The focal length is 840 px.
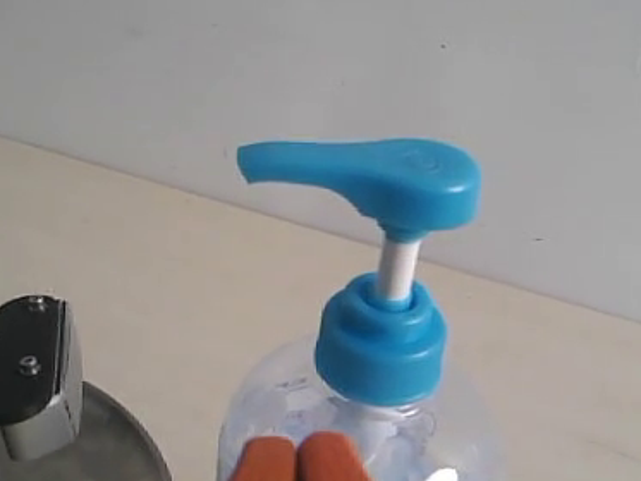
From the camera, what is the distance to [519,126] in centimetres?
57.1

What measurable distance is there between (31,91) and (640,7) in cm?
48.1

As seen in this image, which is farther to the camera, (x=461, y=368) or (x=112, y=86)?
(x=112, y=86)

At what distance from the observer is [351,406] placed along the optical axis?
0.759 ft

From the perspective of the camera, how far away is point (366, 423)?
0.757 feet

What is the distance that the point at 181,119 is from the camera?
67.4cm

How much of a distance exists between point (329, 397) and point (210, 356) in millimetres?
312

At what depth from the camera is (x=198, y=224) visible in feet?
2.202

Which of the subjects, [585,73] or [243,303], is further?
[243,303]

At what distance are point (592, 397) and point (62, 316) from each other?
14.31 inches

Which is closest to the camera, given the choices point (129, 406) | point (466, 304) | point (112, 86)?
point (129, 406)

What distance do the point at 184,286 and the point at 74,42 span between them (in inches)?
9.00

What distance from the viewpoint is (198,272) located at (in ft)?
2.023

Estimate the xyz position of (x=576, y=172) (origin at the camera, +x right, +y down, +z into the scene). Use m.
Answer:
(0.169, -0.045, 0.572)

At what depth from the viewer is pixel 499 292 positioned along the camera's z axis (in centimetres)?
62.7

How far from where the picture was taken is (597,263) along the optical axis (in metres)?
0.601

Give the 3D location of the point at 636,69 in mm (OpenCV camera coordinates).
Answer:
(189, -102, 524)
